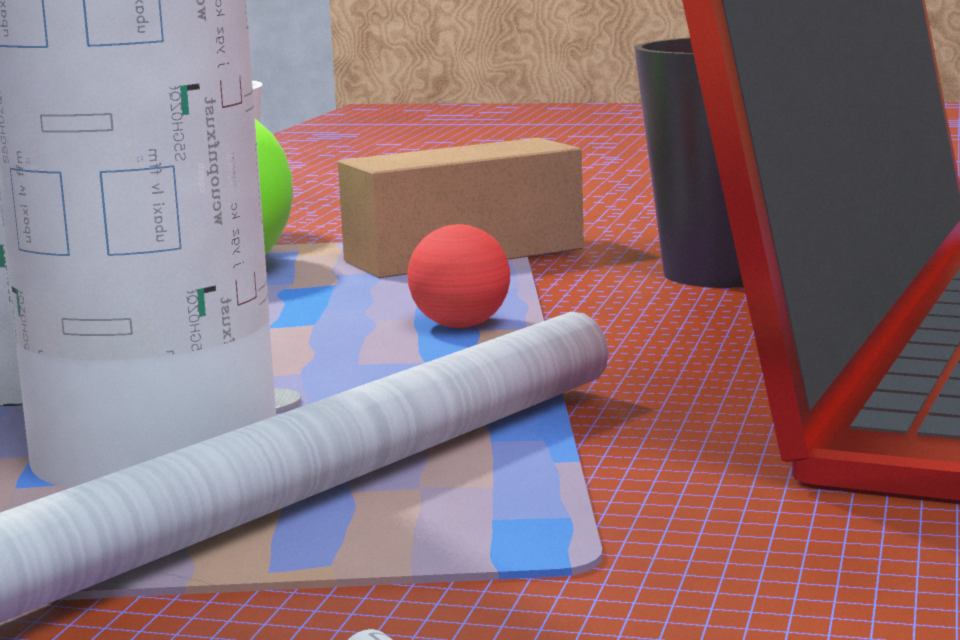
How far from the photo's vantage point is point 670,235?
712 mm

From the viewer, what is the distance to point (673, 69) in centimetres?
68.1

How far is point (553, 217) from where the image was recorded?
769mm

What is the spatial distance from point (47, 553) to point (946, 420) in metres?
0.255

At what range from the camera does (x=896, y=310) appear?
1.938ft

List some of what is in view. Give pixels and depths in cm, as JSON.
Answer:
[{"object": "box", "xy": [461, 190], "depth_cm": 74.5}]

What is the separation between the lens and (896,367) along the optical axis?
539 millimetres

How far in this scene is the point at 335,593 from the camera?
1.362 feet

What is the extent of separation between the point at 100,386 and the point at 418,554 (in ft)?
0.364

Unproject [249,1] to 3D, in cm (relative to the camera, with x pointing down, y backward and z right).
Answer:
(-59.7, -314.5, -43.2)

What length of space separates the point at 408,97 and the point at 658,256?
1.991ft

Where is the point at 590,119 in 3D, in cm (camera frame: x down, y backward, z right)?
(-14.5, -121.3, 8.0)

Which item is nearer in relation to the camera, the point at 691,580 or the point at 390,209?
the point at 691,580

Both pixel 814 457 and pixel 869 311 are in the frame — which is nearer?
pixel 814 457

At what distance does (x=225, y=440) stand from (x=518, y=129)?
0.756m

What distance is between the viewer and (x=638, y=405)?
55.3 centimetres

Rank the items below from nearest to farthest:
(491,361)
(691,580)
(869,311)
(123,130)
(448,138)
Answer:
(691,580), (123,130), (491,361), (869,311), (448,138)

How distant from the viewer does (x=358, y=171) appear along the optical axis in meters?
0.739
